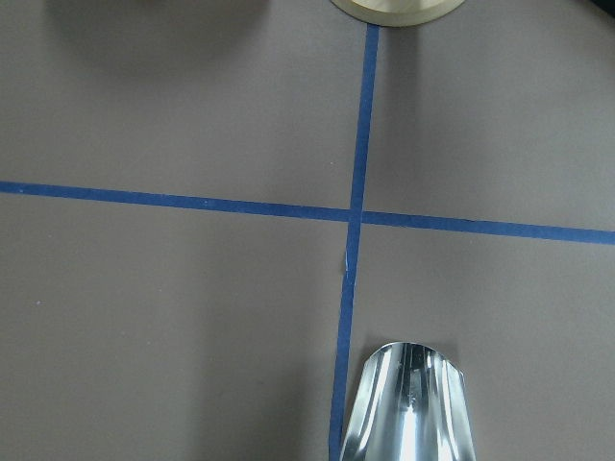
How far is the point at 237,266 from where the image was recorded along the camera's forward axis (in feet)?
1.18

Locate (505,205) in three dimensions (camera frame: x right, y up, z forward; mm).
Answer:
(152, 19, 344)

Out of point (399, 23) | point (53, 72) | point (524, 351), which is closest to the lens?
point (524, 351)

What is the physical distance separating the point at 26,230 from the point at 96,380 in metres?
0.14

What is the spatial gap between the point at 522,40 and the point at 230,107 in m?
0.24

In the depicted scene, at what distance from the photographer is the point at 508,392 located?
1.096 ft

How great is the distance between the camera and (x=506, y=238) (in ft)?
1.12

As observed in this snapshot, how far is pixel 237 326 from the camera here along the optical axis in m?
0.36

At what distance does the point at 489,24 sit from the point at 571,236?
179mm

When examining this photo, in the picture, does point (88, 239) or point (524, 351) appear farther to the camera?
point (88, 239)

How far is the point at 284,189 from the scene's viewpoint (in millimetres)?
361

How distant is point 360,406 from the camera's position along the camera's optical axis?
1.082ft

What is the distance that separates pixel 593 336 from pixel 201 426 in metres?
0.31

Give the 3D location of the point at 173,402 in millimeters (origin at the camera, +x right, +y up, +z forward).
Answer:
(-109, -140, 357)

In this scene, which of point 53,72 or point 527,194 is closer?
point 527,194

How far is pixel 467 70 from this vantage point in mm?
353

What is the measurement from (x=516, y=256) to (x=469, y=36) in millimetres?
179

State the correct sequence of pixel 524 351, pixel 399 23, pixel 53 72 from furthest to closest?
pixel 53 72 > pixel 399 23 > pixel 524 351

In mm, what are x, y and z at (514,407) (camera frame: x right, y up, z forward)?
(154, -134, 333)

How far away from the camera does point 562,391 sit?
33.0cm

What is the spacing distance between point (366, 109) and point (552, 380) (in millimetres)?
251

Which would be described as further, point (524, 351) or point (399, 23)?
point (399, 23)

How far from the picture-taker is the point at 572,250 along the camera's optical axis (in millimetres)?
337
